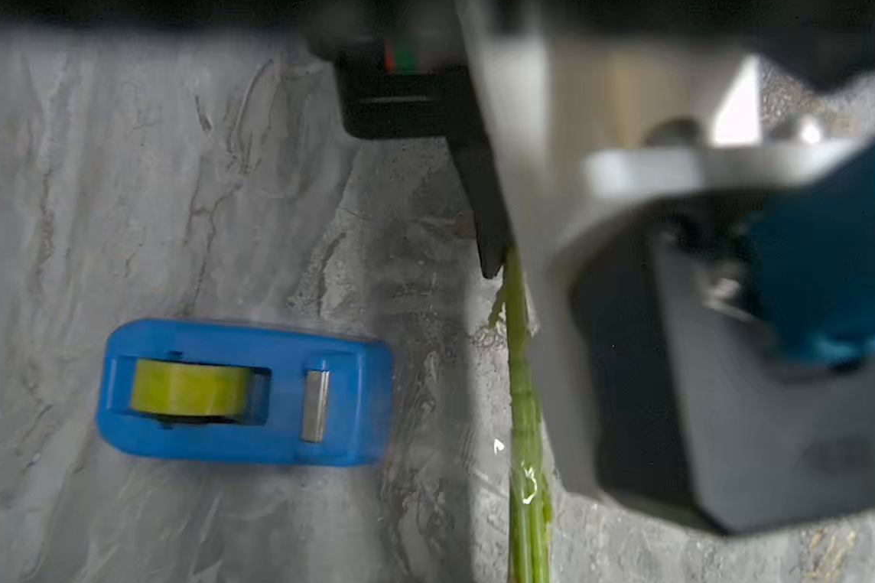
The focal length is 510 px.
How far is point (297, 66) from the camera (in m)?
0.242
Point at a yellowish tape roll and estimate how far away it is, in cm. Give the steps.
Position in the image: (190, 391)
Opposite edges: (132, 385), (247, 395)
Span in pixels = √((247 − 132)² + (395 − 385)²) = 115 px
Physical span ≈ 4.1 cm
Distance = focal length × physical span ÷ span in pixels = 510 × 4.1 ÷ 115 = 18.2 cm
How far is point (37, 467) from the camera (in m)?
0.287
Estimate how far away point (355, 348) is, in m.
0.195
